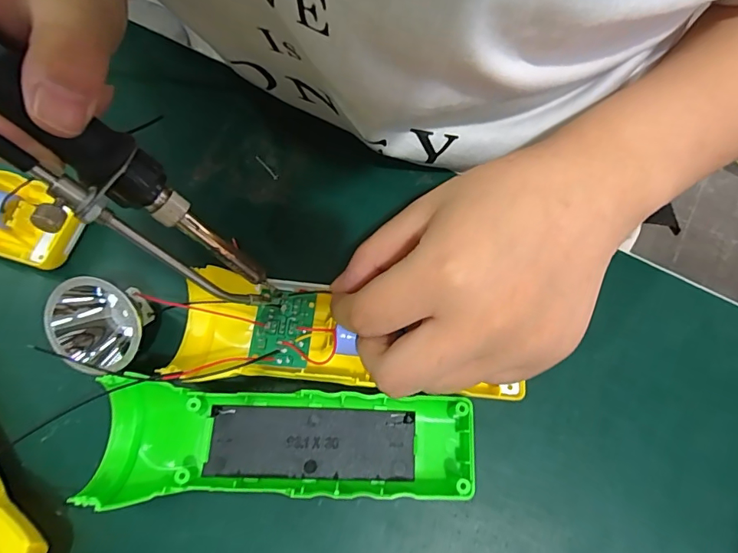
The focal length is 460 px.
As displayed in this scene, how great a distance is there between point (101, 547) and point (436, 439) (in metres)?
0.15

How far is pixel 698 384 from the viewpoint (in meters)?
0.22

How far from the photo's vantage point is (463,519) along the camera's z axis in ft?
0.67

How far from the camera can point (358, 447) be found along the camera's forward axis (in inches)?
8.34

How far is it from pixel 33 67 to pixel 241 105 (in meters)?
0.15

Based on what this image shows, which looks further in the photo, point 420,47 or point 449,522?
point 449,522

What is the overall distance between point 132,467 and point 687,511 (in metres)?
0.25

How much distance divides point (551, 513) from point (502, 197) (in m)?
0.15

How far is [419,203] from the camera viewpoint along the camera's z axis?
0.604 feet

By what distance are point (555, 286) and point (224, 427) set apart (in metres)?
0.15

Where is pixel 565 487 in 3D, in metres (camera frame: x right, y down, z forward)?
(0.091, 0.098, 0.209)

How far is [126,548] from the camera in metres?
0.21

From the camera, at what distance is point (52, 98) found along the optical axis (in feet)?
0.44

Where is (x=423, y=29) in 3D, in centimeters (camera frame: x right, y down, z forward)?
(1.7, -7.5, 13.9)

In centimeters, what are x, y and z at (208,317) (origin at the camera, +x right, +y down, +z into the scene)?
(-8.0, 2.0, 23.8)

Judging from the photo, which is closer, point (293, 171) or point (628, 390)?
point (628, 390)

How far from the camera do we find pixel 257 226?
0.845 ft

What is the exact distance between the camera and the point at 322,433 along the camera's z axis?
0.21 metres

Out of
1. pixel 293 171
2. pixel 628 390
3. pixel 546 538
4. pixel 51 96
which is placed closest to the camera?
pixel 51 96

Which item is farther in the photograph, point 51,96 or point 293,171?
point 293,171

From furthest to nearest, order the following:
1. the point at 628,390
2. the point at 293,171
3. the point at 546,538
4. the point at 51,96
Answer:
the point at 293,171, the point at 628,390, the point at 546,538, the point at 51,96

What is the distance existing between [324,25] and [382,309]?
9.6 cm

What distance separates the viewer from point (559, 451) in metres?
0.21
